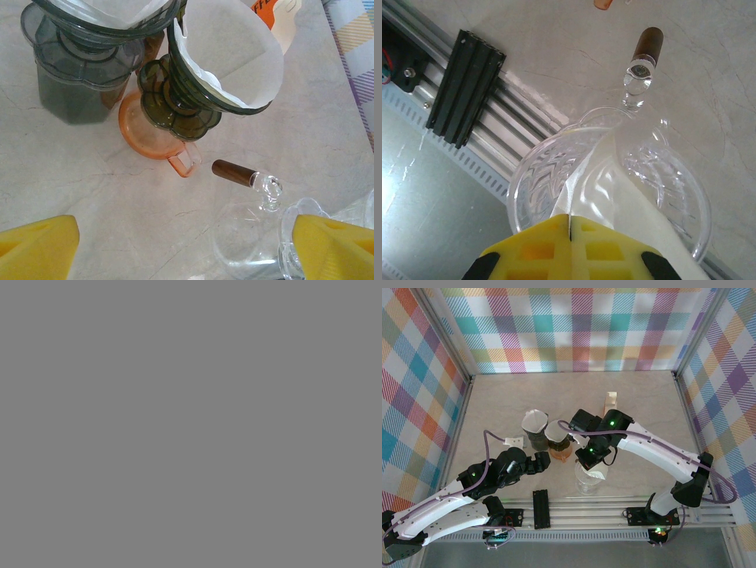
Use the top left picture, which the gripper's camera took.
How far do I need to slide sideways to line up with the orange cup @ 146,137 in cm?
Answer:
left: 4.9 centimetres
Ignoring left-right and up-down, how far ahead of the fingers along the approach axis is the dark jar @ 70,87 in cm?
Answer:
roughly 12.2 centimetres
Side of the dark jar @ 70,87 with respect to the end effector: left or right?
Answer:
left
What left-right shift would put the TCP in line with the white packet @ 281,17 in cm?
Answer:
right: 16.7 centimetres
Check whether the smoke-grey dripper @ 87,65 lies right of the TCP. Write 1 for yes and 0 for no.
Answer:
0
is it lined up with the darker dripper @ 81,55 within 4.6 centimetres or not
Write 1 for yes and 0 for no.
Answer:
0
Hand frame: the white packet @ 281,17's up/down offset from the tool axis in cm?
Answer:
up: 9.2 centimetres
